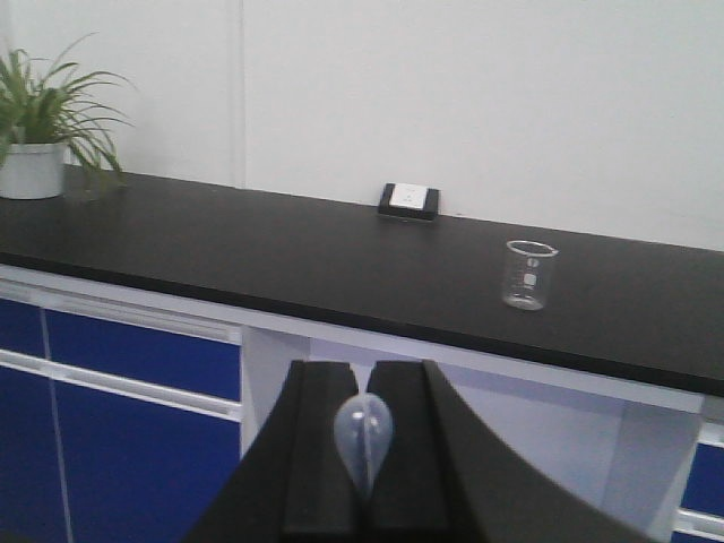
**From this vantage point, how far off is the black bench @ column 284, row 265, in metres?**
Close to 1.001 metres.

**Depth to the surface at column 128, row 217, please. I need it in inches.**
About 48.0 inches.

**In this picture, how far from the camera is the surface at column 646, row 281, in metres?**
Around 1.076 metres.

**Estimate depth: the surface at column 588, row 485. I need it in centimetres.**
It's 118.5 centimetres away.

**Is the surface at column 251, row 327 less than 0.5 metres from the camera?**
no

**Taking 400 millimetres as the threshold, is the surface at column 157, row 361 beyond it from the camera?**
yes

